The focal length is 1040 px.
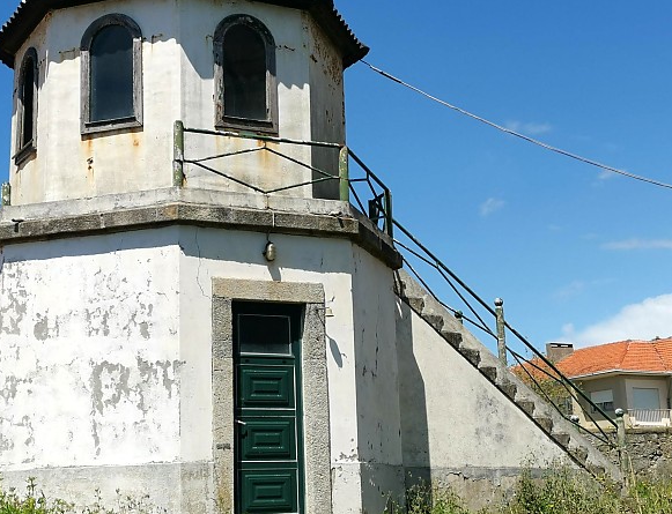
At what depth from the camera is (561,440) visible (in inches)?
614

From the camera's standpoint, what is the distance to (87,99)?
13.1 m

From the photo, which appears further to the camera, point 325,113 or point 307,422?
point 325,113

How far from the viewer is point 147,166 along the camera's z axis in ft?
41.5

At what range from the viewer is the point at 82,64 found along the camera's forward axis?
1313 centimetres

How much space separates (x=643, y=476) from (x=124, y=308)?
9.84 metres

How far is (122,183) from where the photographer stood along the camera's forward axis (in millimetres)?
12710

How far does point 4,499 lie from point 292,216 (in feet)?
14.7

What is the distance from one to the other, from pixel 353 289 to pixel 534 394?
4522 mm

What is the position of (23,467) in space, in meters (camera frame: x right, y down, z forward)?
(-3.50, 2.36, 11.81)

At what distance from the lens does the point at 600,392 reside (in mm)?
47904

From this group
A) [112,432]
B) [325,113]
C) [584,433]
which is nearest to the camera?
[112,432]

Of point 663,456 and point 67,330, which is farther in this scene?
point 663,456

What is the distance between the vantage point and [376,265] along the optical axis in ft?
44.6

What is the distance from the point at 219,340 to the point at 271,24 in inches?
170

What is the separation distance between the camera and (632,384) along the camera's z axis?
46.8 metres

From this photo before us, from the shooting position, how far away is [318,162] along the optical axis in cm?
1369

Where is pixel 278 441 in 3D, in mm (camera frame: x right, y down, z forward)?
(-653, 2091, 11854)

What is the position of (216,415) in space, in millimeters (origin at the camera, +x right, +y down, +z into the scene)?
(-1297, 1725, 11425)

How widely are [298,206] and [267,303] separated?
1.22 m

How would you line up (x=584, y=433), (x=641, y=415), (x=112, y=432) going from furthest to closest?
(x=641, y=415), (x=584, y=433), (x=112, y=432)

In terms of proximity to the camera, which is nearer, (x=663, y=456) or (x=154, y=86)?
(x=154, y=86)

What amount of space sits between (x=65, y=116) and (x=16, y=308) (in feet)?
8.43
